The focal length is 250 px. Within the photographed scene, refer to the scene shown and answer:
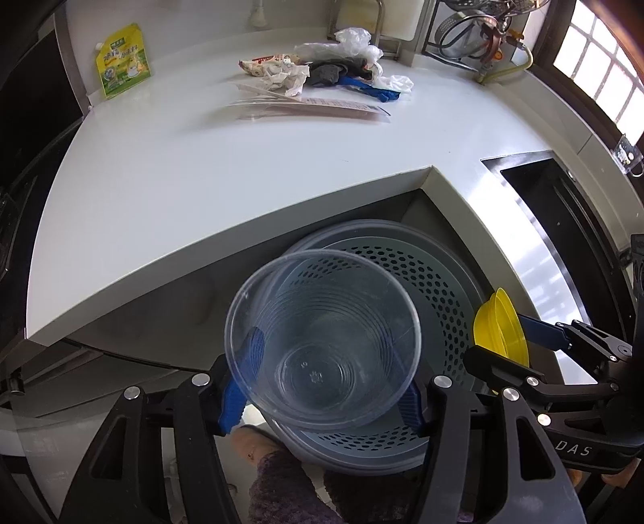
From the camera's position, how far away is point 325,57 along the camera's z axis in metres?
0.267

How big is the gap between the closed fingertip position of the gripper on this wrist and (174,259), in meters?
0.125

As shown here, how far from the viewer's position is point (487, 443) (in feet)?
0.167

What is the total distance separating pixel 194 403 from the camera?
62 mm

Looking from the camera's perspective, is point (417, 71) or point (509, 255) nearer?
point (509, 255)

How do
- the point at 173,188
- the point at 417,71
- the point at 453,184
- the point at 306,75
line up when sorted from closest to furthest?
1. the point at 173,188
2. the point at 453,184
3. the point at 306,75
4. the point at 417,71

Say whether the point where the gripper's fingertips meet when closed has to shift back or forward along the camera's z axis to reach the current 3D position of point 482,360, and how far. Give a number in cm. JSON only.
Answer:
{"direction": "back", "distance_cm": 2.1}

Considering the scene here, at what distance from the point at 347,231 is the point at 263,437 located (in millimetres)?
812

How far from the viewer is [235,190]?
0.612ft

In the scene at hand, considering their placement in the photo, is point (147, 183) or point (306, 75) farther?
point (306, 75)

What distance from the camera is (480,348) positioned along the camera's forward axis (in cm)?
11.4

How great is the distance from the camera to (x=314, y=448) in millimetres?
172

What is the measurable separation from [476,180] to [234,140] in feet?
0.870

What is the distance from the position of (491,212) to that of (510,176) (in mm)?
120

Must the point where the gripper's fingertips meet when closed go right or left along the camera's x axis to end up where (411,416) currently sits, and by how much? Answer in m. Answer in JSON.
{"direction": "right", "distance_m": 0.030}

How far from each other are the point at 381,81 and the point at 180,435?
434 mm

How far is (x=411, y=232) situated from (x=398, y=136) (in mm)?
113

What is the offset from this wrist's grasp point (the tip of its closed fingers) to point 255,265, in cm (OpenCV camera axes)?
(-7.2, -3.9, 13.2)

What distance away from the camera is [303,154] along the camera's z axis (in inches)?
8.32

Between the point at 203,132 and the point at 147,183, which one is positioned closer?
the point at 147,183

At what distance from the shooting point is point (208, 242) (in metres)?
0.171

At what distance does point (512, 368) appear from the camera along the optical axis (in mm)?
94

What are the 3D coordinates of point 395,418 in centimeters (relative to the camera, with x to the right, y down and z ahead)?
(10.2, 20.7, 28.8)

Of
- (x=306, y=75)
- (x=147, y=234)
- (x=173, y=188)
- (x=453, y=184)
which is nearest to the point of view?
(x=147, y=234)

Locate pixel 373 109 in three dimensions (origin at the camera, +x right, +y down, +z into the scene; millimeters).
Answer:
(61, -189, 243)

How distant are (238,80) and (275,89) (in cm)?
9.2

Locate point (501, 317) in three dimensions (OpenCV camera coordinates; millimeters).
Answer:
(136, 36, 148)
